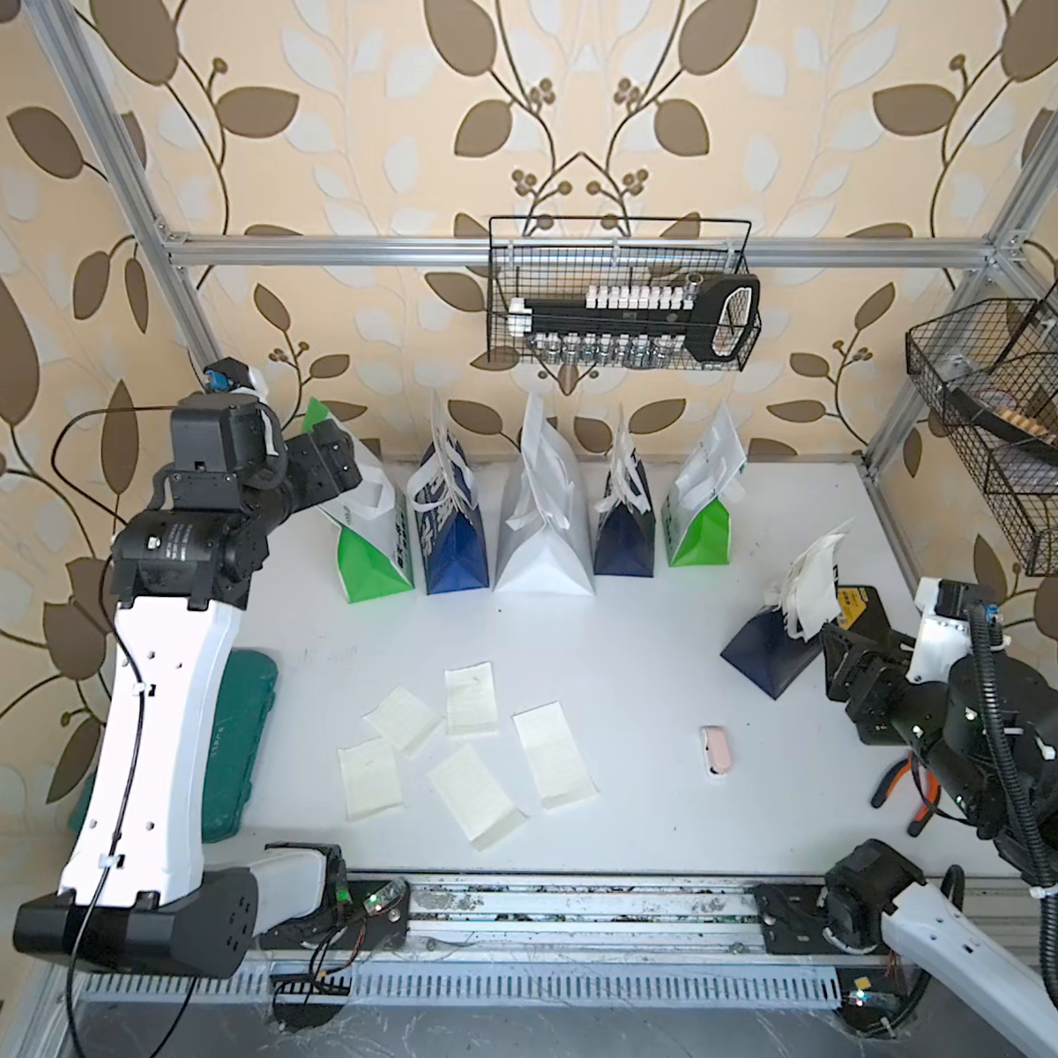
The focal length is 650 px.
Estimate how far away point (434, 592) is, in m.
1.03
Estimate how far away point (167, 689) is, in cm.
40.6
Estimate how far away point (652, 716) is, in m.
0.91
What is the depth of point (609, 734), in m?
0.90
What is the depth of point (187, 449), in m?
0.46
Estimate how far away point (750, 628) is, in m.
0.89
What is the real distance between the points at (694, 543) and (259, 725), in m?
0.70
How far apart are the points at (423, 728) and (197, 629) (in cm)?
53.6
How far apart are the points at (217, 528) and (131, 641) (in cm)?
8.8
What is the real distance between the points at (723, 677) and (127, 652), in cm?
78.4
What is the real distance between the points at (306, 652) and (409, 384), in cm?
48.3
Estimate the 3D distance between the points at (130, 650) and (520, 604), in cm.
67.4
